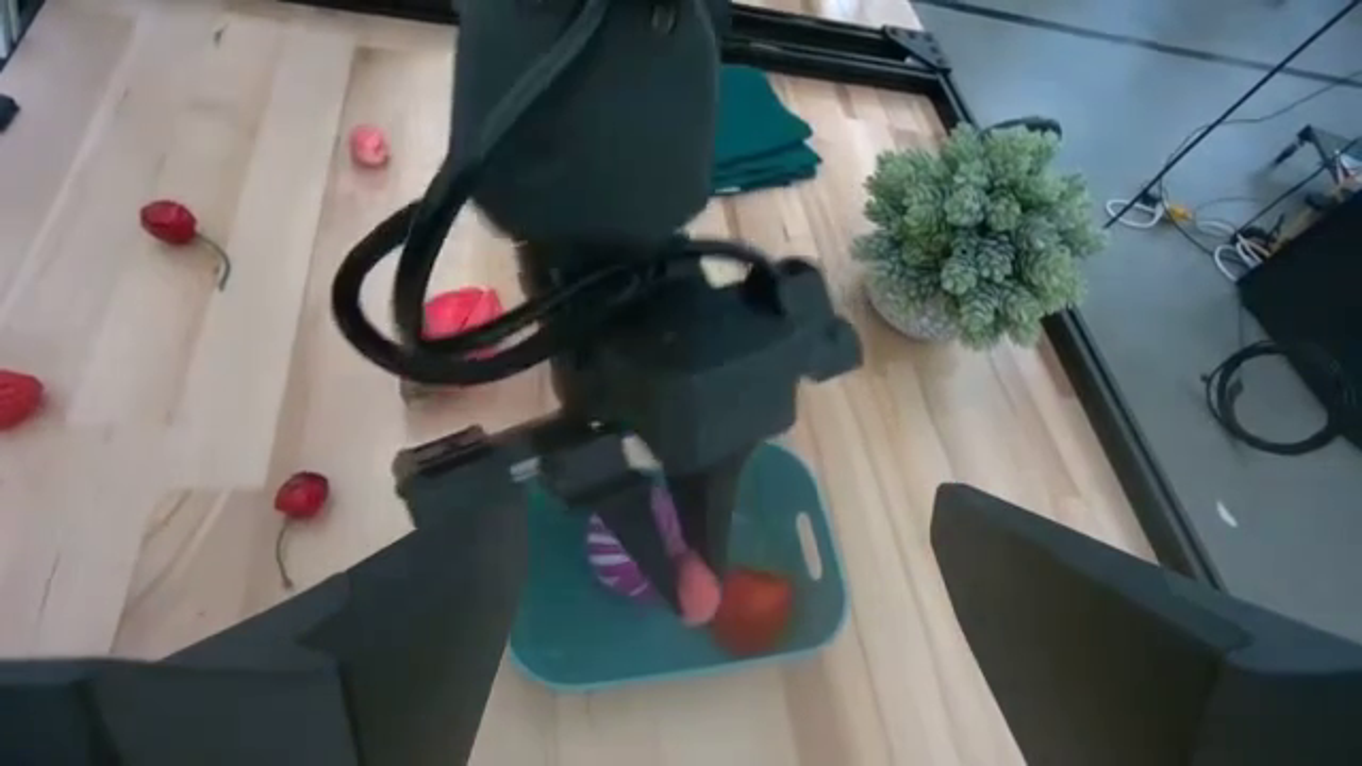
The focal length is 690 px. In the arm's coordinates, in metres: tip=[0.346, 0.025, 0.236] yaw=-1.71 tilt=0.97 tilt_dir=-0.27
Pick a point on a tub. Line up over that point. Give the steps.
Tub: at (558, 637)
Spot straight below the gripper: (595, 733)
Gap right in the image ≈ -0.021 m
Gap up in the image ≈ 0.040 m
Image right, in the arm's axes = (cos(yaw), sin(yaw)) = (cos(-1.71), sin(-1.71)) = (-0.139, -0.990)
Image up, in the arm's axes = (-sin(yaw), cos(yaw)) = (0.990, -0.139)
Move = gap right * image right + gap up * image up = -0.021 * (-0.139, -0.990) + 0.040 * (0.990, -0.139) = (0.043, 0.015) m
New position = tip + move = (0.346, 0.025) + (0.043, 0.015) = (0.389, 0.040) m
Length of the move = sqrt(0.043^2 + 0.015^2) = 0.046 m
Lined up already (within 0.02 m)? 0.046 >= 0.02, so no
